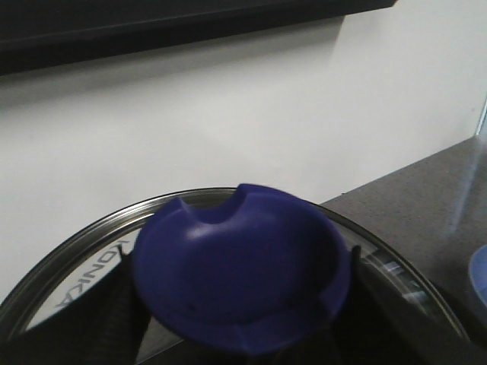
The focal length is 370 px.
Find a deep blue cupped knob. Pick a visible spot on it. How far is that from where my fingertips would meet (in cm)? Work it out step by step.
Where the fingertips would meet: pixel (242, 274), depth ≈ 11.6 cm
Deep blue cupped knob: pixel (242, 275), depth ≈ 10.1 cm
Ahead = object depth − fingertip depth = 10.1 − 11.6 = -1.5 cm
Right of the fingertips ≈ 0.0 cm
Down from the fingertips ≈ -0.4 cm
Straight-line distance = √(ahead² + right² + down²) = √((-1.5)² + 0.0² + (-0.4)²) = 1.6 cm
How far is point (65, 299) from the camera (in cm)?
7.9
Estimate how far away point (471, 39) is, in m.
0.624
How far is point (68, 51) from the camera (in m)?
0.250
